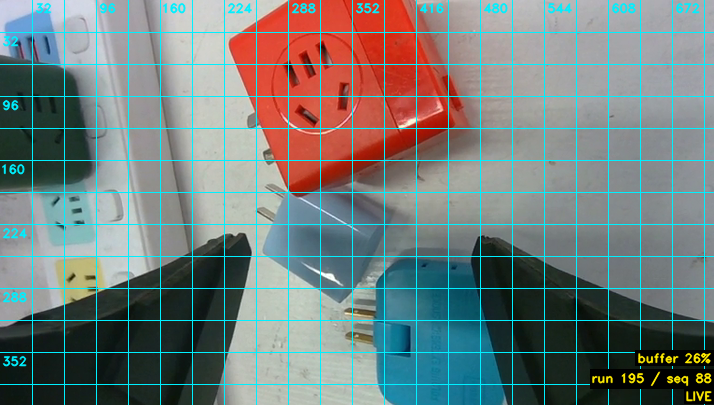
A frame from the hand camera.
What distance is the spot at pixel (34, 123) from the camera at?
17.8 centimetres.
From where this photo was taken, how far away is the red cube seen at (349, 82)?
12.2 centimetres.
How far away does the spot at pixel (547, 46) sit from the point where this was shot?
15.4 centimetres.
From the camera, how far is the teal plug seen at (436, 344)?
16.9 centimetres.
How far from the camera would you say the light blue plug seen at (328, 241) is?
16.9 centimetres.
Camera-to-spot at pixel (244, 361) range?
22.7 centimetres.
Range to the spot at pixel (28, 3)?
20.2 centimetres.
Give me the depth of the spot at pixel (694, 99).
14.0 centimetres.
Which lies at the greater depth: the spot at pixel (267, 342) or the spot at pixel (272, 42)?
The spot at pixel (267, 342).
